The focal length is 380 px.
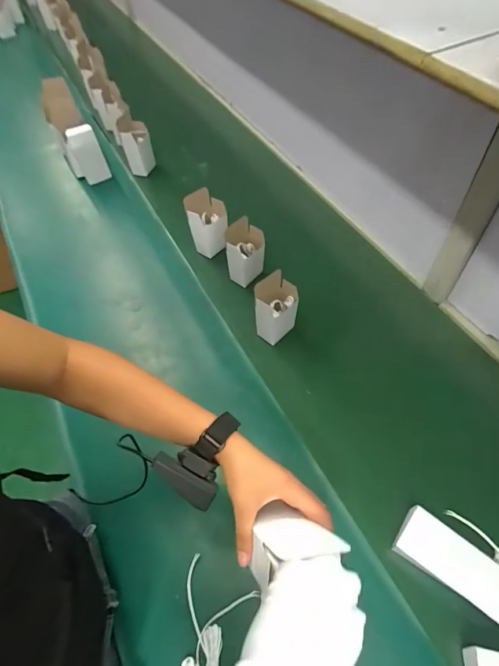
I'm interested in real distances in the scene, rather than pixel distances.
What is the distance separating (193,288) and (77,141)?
0.536 m

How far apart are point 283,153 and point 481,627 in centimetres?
117.0

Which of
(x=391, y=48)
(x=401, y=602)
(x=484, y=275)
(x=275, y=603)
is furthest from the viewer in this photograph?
(x=484, y=275)

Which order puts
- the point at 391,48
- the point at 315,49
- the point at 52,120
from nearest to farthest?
the point at 391,48
the point at 315,49
the point at 52,120

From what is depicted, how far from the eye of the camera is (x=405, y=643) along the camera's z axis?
440 mm

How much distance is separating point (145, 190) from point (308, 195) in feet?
1.561

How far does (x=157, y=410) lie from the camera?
0.397 m

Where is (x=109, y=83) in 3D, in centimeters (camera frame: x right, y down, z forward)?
(-43.7, -78.2, 124.5)

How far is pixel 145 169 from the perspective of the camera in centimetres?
113.4

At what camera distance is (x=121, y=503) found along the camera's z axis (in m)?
0.559

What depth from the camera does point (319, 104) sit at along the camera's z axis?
3.158 feet

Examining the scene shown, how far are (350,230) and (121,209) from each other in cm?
62.3

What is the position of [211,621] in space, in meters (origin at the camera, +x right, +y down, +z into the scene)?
(-0.047, 0.372, 0.470)

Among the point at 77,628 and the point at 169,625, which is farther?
the point at 169,625

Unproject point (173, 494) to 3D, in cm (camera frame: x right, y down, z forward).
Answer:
(-11.2, 24.1, 55.7)

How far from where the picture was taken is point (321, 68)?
0.820 metres

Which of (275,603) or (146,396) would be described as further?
(146,396)

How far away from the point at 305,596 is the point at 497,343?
627 millimetres

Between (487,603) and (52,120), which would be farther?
(52,120)

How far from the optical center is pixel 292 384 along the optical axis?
29.39 inches

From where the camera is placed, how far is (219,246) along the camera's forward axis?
868 millimetres

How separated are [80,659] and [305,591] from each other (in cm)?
24.0

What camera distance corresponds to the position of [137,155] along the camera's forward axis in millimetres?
1114
